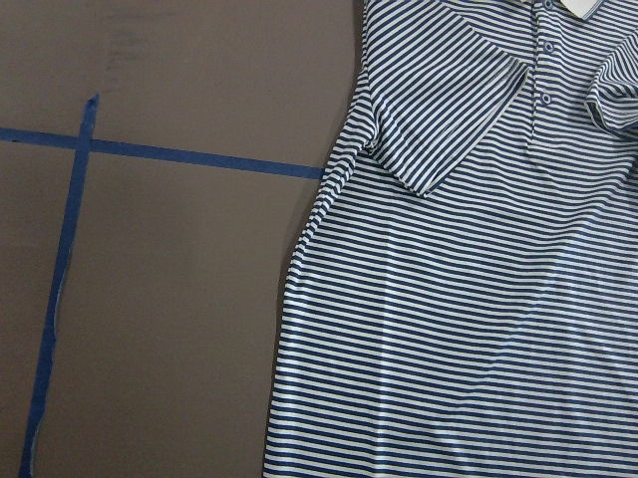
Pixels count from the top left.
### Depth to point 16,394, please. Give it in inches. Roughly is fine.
12 in

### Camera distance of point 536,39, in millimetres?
428 mm

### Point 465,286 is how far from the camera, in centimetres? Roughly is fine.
38 cm

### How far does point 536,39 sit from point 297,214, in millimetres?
281 mm

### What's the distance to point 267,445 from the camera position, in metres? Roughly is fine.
0.34 m

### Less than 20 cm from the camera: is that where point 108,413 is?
no

